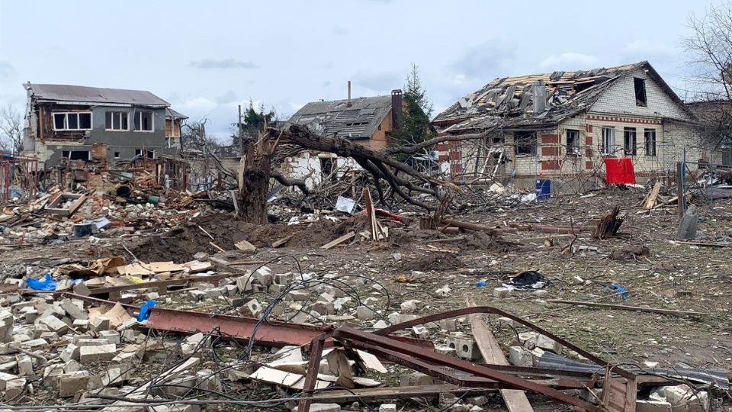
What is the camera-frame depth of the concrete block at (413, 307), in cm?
645.3
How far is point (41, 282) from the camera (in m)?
7.71
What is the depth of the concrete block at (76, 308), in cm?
603.5
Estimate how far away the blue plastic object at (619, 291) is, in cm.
730.1
